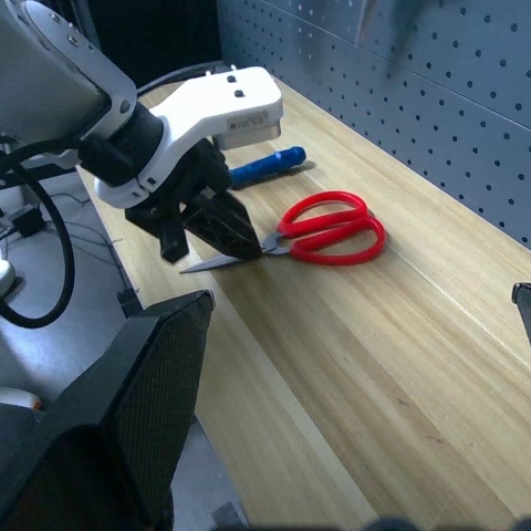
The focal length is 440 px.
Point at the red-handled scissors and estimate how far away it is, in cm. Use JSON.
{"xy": [334, 227], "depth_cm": 38.1}
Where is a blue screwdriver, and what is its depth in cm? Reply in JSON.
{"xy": [250, 174], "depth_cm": 42.2}
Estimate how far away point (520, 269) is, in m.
0.348
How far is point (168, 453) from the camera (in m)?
0.076
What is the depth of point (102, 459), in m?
0.062
